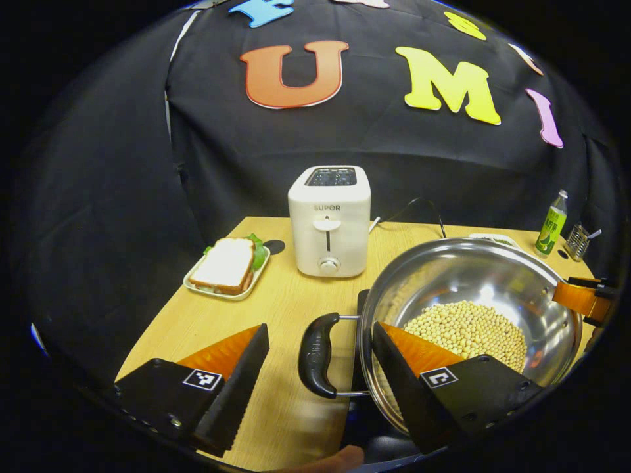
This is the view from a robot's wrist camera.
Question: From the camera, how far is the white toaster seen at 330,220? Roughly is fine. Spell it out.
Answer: eleven inches

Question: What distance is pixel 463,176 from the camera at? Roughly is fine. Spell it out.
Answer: nineteen inches

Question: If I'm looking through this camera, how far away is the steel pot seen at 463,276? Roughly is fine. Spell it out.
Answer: nine inches

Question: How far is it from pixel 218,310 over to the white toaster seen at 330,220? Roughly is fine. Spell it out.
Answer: nine inches

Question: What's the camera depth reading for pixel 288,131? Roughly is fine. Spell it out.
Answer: eighteen inches

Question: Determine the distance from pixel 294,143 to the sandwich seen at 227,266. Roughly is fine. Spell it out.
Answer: fifteen inches

